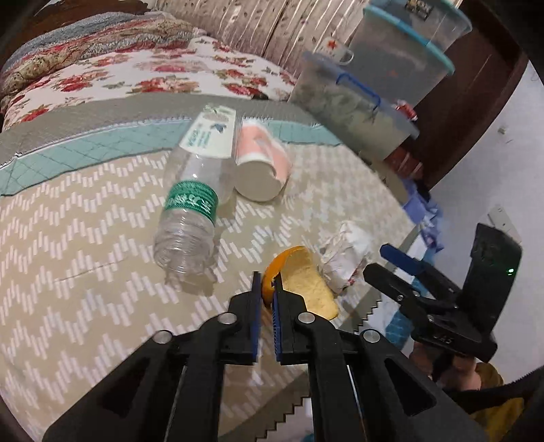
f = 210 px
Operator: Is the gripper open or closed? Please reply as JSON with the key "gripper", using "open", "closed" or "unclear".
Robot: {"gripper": "unclear"}
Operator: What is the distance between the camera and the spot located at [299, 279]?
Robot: 141 mm
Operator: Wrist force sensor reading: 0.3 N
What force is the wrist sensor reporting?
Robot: 0.3 N
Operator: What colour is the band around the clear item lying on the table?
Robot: The band is green.
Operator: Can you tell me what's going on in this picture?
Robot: A black gripper reaches over a table holding a clear item with a coloured band, a pinkish rounded container, a crumpled wrapper and a tan piece, with clear plastic bins in the background.
